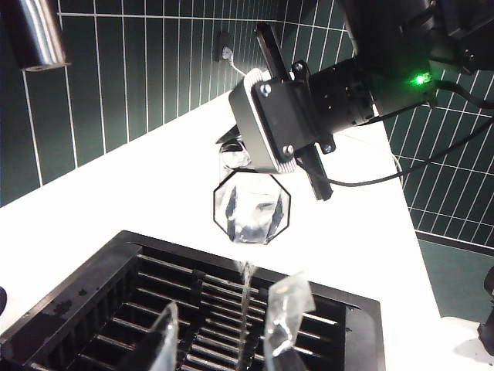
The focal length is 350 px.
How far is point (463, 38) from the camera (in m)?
0.264
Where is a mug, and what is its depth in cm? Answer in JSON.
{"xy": [252, 207], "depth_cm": 34.1}
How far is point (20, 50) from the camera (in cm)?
16.6
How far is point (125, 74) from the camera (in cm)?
66.3
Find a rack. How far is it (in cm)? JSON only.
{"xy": [194, 317], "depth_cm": 49.9}
